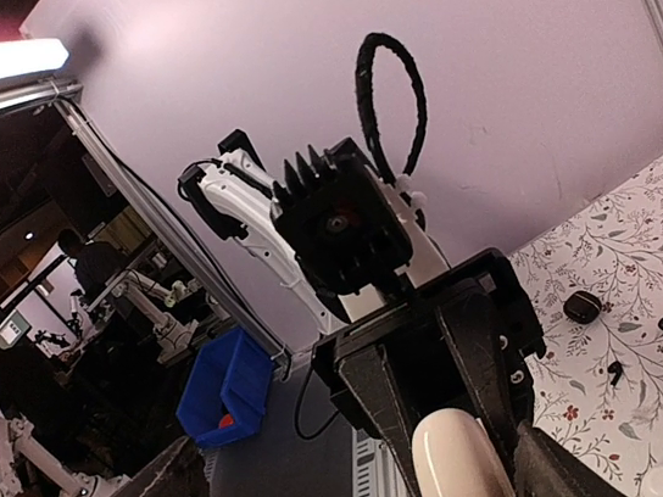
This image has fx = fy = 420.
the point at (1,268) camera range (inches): 126
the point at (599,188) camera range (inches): 28
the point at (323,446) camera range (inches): 24
